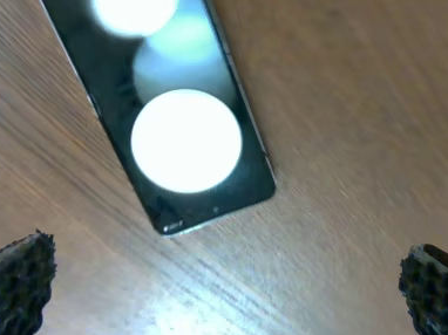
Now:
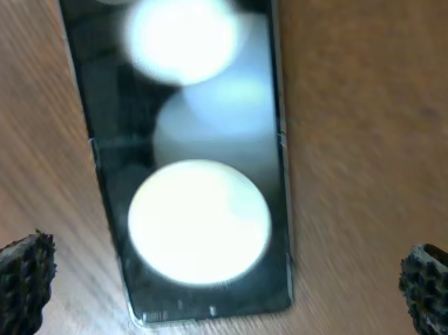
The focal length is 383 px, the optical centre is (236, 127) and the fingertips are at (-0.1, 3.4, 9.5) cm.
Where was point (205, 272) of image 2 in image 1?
[202, 179]
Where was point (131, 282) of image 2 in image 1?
[148, 202]
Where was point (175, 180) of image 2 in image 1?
[159, 109]
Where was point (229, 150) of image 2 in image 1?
[192, 77]
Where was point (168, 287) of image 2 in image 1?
[177, 199]
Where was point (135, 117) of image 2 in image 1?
[116, 70]
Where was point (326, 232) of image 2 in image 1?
[287, 128]
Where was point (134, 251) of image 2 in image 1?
[142, 175]
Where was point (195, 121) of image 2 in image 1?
[161, 61]
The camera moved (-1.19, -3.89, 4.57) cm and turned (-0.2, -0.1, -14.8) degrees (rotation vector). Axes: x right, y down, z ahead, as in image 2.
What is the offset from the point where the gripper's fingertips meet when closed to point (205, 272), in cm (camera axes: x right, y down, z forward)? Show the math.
Match in image 1: (202, 179)
Lens distortion: small
Corrected for the turn = (202, 179) rotated by (0.2, 0.1, 14.8) degrees = (191, 167)
Disparity in y = 167 - 272 = -105 px
Pixels from centre = 167 - 127 = 40 px
Depth = (focal length * move down - pixels from centre * move ahead) / disparity = (383 * (-3.89) - 40 * 4.57) / (-105) = (-1489.87 - 182.8) / (-105) = -1672.67 / (-105) = 15.9 cm
Right of the camera = (x - centre x) * depth / focal length = (205 - 236) * 15.9 / 383 = -1.3 cm
Down from the camera = (y - centre y) * depth / focal length = (272 - 127) * 15.9 / 383 = 6.0 cm
From the fingertips = (right, down, depth) - fingertips = (-1.3, 6.0, 15.9) - (-0.1, 3.4, 9.5) = (-1.2, 2.6, 6.4) cm
Is that point where the fingertips would close? no
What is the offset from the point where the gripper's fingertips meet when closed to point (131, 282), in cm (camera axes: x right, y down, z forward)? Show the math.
Match in image 1: (148, 202)
Lens distortion: small
Corrected for the turn = (148, 202) rotated by (0.2, 0.1, 14.8) degrees = (133, 176)
Disparity in y = 176 - 282 = -106 px
Pixels from centre = 176 - 127 = 49 px
Depth = (focal length * move down - pixels from centre * move ahead) / disparity = (383 * (-3.89) - 49 * 4.57) / (-106) = (-1489.87 - 223.93) / (-106) = -1713.8 / (-106) = 16.2 cm
Right of the camera = (x - centre x) * depth / focal length = (131 - 236) * 16.2 / 383 = -4.4 cm
Down from the camera = (y - centre y) * depth / focal length = (282 - 127) * 16.2 / 383 = 6.6 cm
From the fingertips = (right, down, depth) - fingertips = (-4.4, 6.6, 16.2) - (-0.1, 3.4, 9.5) = (-4.3, 3.2, 6.7) cm
Is that point where the fingertips would close? no
